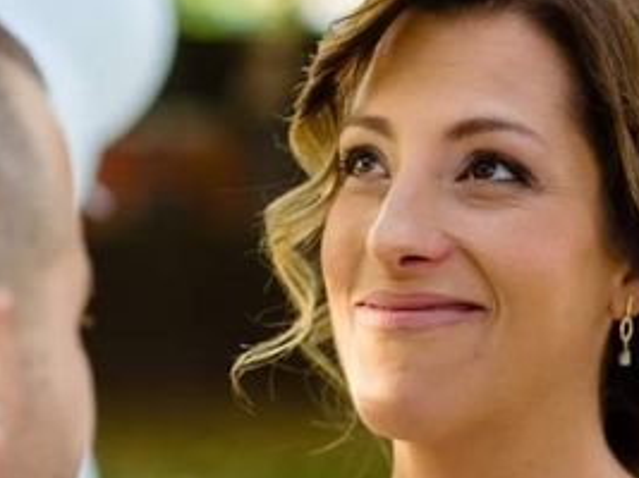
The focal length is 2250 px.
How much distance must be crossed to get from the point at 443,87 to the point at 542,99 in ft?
0.34

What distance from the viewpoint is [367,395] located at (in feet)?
7.62

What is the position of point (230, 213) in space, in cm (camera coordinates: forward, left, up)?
(1356, 53, 15)

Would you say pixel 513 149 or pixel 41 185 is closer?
pixel 41 185

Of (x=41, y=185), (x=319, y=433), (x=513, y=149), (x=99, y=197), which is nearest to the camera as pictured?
(x=41, y=185)

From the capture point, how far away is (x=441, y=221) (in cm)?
232

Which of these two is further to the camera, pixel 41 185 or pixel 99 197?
pixel 99 197

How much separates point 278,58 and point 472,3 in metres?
11.1

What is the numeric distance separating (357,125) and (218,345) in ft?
37.5

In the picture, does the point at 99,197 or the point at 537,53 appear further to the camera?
the point at 99,197

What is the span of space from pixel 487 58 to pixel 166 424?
9897 millimetres

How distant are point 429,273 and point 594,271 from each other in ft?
0.70

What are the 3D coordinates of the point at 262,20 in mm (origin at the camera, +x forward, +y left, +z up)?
(13347, 338, 1285)

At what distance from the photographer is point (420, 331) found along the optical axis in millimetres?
2308

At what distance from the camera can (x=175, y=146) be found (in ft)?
44.5

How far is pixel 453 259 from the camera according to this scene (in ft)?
7.61

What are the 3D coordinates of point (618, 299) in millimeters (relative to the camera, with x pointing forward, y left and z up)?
(2485, -329, -67)

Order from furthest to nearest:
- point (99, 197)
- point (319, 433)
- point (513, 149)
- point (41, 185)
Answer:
1. point (319, 433)
2. point (99, 197)
3. point (513, 149)
4. point (41, 185)

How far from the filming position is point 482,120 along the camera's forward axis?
2340 mm

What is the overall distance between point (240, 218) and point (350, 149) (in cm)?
1107

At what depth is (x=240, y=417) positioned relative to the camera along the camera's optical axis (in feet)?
40.4

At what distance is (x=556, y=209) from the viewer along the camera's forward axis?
237 cm

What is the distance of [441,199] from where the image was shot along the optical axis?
234 centimetres
